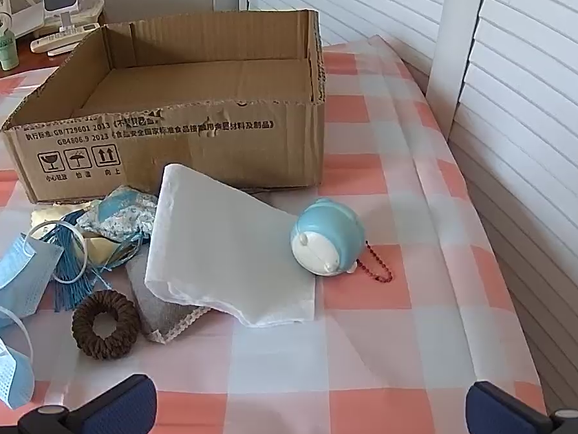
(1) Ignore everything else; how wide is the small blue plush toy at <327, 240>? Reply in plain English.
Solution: A gripper closing on the small blue plush toy at <327, 240> needs an opening of about 4.4 cm.
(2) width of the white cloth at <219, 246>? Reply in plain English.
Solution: The width across the white cloth at <219, 246> works out to 10.6 cm.
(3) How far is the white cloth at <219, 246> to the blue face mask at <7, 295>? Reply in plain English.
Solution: Going straight from the white cloth at <219, 246> to the blue face mask at <7, 295> covers 14.1 cm.
